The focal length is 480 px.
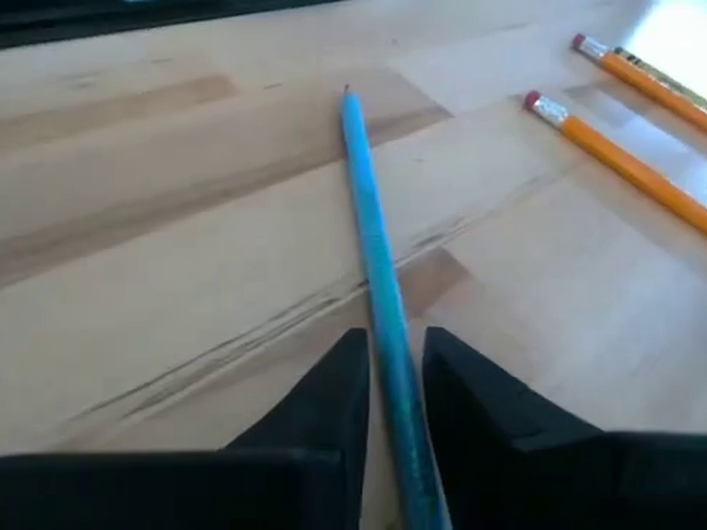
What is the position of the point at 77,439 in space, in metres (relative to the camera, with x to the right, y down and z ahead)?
(-0.052, 0.033, 0.089)

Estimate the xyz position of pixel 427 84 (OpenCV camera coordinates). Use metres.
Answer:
(0.031, -0.075, 0.200)

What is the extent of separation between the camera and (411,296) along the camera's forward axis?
0.129 meters

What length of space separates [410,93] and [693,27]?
0.874ft

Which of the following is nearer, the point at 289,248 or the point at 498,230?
the point at 289,248

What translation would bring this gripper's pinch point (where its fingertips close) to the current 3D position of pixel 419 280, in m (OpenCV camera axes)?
(0.009, -0.015, 0.023)

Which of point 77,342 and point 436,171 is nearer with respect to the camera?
point 77,342

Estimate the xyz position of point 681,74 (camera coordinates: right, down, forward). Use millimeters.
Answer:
(184, -107, 271)

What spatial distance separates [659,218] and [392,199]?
4.07 inches

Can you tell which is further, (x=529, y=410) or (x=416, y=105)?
(x=416, y=105)

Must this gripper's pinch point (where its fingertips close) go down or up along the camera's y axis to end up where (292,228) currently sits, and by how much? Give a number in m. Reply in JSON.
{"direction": "up", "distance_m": 0.029}

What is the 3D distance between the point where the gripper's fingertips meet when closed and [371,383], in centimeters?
0.9

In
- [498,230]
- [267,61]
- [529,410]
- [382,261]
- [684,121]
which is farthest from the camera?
[684,121]

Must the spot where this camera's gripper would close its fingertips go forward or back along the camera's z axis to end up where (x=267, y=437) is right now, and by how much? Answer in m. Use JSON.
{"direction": "back", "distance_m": 0.048}

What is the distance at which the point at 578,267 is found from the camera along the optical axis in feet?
0.494

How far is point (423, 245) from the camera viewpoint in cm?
14.2

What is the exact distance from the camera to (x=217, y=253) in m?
0.124

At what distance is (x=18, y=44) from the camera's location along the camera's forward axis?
159 mm

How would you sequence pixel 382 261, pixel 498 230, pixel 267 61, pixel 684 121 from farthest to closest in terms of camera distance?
pixel 684 121
pixel 267 61
pixel 498 230
pixel 382 261

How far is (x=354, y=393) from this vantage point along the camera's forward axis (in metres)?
0.073

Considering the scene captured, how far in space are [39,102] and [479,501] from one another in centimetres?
16.0

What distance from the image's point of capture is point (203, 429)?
0.096 m

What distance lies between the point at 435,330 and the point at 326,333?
0.027 meters

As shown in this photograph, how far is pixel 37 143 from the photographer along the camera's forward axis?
13.4 cm

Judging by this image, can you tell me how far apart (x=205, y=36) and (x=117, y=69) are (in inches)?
1.62

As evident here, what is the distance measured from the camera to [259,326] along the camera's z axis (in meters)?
0.113

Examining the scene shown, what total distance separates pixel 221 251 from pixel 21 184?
0.056 meters
